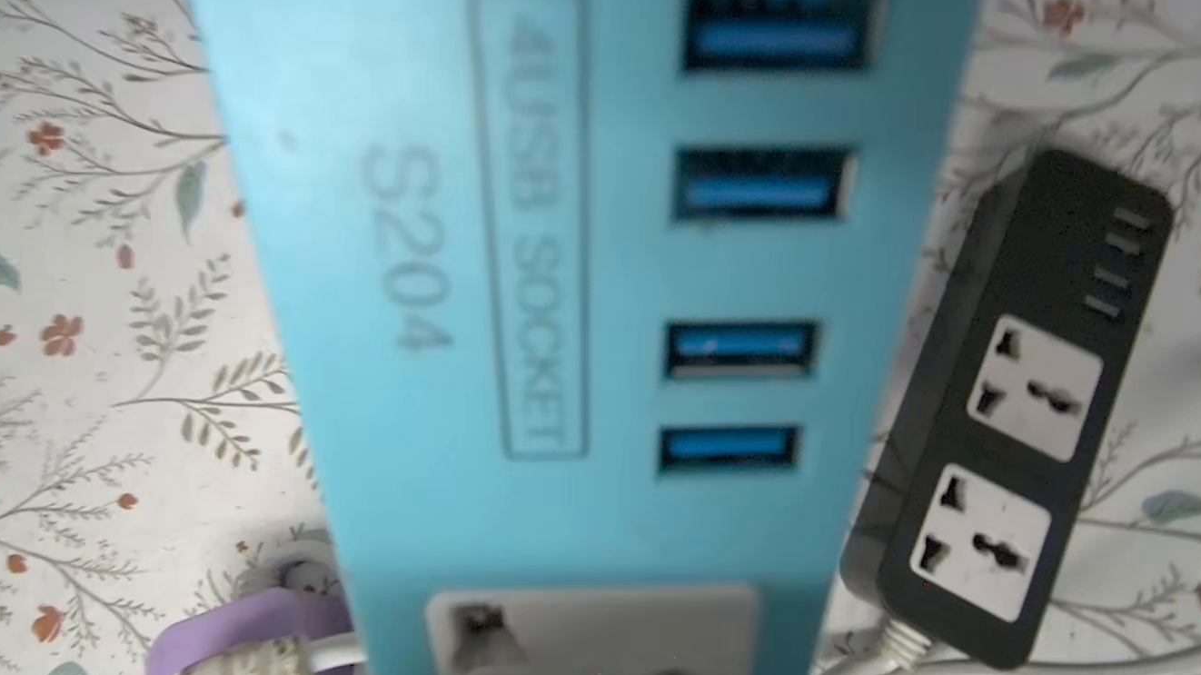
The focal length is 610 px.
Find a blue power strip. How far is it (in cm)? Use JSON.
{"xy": [585, 48], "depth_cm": 3.9}
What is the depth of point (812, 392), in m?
0.050
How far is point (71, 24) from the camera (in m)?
0.262
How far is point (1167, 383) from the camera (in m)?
0.222
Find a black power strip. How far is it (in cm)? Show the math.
Position in the image: (967, 518)
Endpoints: (926, 634), (1091, 162)
Apparent span = √((1091 - 926)² + (634 - 162)²) = 500 px
True span ≈ 15.6 cm
Depth = focal length × true span / apparent span = 610 × 15.6 / 500 = 19.0 cm
